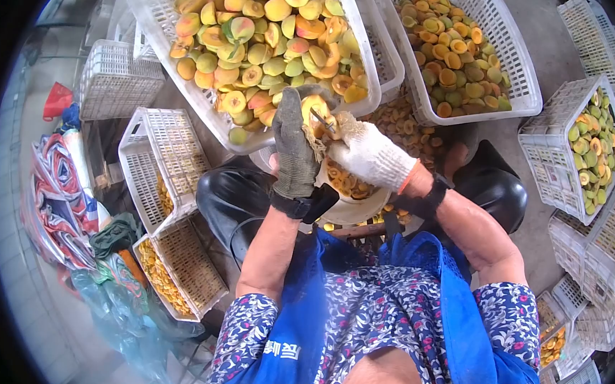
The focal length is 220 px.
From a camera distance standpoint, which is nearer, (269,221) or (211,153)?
(269,221)

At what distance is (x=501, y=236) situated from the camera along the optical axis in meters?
0.203

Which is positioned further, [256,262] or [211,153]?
[211,153]

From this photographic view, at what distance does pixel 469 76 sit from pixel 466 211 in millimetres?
419

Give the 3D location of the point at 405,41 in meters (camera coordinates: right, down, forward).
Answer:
(0.204, -0.328, 0.358)

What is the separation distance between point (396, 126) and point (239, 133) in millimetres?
449

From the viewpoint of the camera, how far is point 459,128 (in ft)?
1.848

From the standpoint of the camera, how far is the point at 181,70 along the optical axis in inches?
13.23

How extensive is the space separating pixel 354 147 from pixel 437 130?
536mm

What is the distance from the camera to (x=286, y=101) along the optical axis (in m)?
0.250

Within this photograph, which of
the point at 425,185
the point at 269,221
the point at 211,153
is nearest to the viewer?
the point at 425,185

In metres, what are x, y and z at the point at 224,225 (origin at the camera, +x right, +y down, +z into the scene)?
(-0.163, 0.065, 0.406)

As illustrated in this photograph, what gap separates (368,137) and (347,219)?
0.350 meters

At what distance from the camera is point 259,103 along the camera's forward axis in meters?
0.428

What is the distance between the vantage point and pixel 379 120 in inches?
24.74

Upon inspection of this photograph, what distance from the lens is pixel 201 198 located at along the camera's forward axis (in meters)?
0.408

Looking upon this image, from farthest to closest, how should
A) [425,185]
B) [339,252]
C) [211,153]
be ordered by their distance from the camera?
[211,153] → [339,252] → [425,185]

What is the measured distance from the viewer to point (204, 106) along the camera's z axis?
1.323ft

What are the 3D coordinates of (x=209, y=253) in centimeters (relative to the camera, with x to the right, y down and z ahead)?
(-52.7, 32.8, 106.3)

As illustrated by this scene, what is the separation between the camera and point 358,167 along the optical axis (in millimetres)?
268

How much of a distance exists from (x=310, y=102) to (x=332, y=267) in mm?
257

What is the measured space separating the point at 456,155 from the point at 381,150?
0.478m

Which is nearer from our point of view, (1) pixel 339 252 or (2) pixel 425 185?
(2) pixel 425 185
